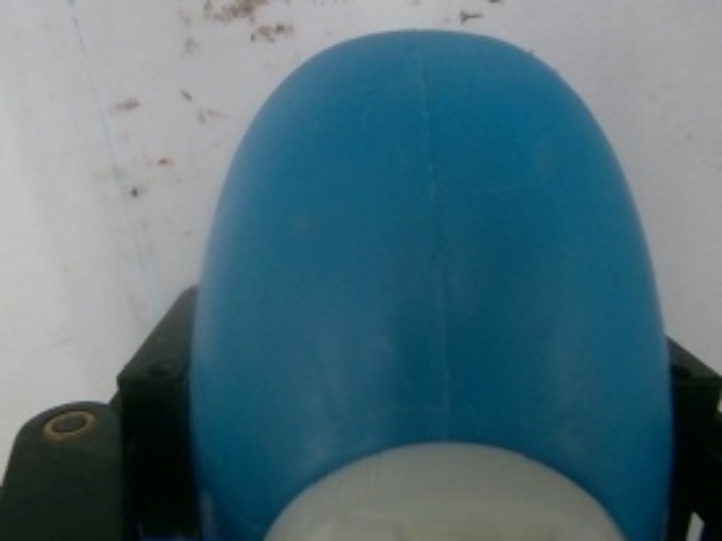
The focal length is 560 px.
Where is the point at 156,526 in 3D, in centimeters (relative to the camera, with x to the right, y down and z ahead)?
(-2.9, 3.7, 7.8)

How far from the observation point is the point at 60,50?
7.85 inches

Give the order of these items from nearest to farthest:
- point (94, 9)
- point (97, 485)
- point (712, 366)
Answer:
1. point (97, 485)
2. point (94, 9)
3. point (712, 366)

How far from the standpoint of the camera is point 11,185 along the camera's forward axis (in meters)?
0.211

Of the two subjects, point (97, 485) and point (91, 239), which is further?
point (91, 239)

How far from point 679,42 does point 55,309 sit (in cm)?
25.7

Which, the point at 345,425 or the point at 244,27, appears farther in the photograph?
the point at 244,27

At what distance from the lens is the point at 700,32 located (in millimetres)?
203

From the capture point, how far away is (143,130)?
0.207 m

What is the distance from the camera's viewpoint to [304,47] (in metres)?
0.201

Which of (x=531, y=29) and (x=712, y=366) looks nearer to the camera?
(x=531, y=29)

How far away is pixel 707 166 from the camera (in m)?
0.213

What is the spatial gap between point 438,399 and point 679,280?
0.640 ft

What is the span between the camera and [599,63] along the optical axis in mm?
205

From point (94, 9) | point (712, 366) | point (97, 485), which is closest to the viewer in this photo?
point (97, 485)

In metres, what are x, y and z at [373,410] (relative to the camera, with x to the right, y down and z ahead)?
(0.001, 0.016, 0.065)

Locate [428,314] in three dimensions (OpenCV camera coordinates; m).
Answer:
(0.008, 0.005, 0.069)

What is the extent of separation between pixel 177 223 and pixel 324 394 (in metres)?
0.166

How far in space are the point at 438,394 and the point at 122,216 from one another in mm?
183

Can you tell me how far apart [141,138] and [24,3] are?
6.0cm

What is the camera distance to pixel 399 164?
0.249ft

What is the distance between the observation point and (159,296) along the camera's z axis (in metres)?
0.222

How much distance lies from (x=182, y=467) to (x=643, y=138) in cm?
20.1
